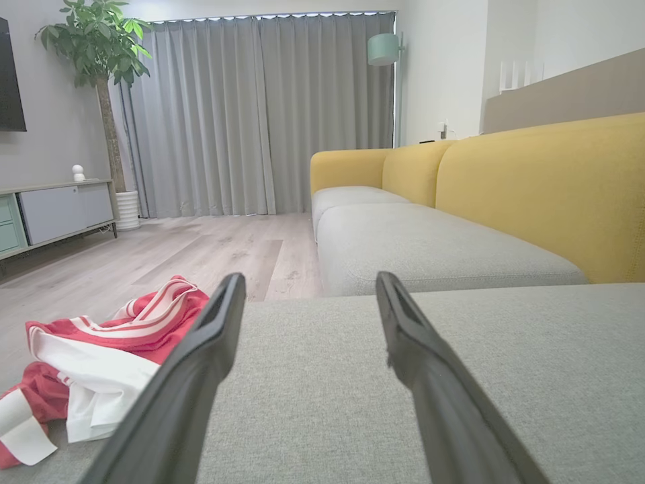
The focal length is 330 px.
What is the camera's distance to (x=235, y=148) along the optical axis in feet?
11.980

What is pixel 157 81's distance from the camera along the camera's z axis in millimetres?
3476

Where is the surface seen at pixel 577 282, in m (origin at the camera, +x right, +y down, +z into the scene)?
(0.582, 0.093, 0.756)

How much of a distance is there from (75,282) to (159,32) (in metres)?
2.971

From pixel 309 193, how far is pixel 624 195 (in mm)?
3231

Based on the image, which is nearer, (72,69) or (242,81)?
(72,69)

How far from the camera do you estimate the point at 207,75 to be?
349.5cm

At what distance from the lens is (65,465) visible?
0.222m

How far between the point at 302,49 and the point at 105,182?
236.8cm

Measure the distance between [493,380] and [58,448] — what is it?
14.73 inches

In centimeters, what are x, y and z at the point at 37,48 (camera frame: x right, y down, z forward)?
(-215.3, -147.4, 234.7)

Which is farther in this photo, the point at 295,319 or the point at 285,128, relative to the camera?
the point at 285,128

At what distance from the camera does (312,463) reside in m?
0.224

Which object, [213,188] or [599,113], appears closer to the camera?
[599,113]

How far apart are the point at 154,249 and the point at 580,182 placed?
7.930 ft

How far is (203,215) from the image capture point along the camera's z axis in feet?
12.415

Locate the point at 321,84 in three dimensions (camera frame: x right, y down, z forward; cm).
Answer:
(-1.4, -168.9, 358.6)

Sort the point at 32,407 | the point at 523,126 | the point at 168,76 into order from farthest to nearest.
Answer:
1. the point at 168,76
2. the point at 523,126
3. the point at 32,407

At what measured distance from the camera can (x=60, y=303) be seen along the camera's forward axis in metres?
1.416

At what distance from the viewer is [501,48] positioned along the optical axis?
5.897ft

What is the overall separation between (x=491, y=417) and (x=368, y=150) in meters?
3.037

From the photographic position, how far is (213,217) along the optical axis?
3.693 metres

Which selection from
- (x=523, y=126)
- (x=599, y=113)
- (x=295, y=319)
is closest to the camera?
(x=295, y=319)
